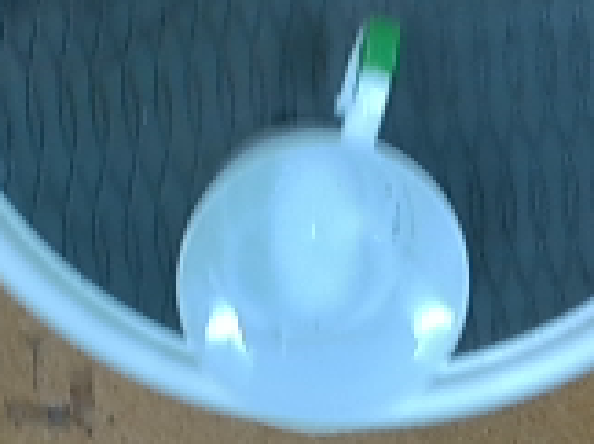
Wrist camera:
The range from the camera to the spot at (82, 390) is 55 cm.
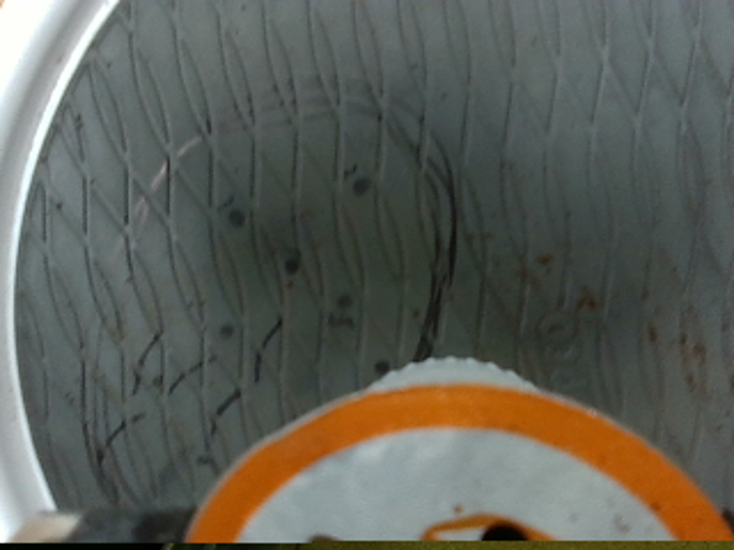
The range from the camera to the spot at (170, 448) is 18 cm.
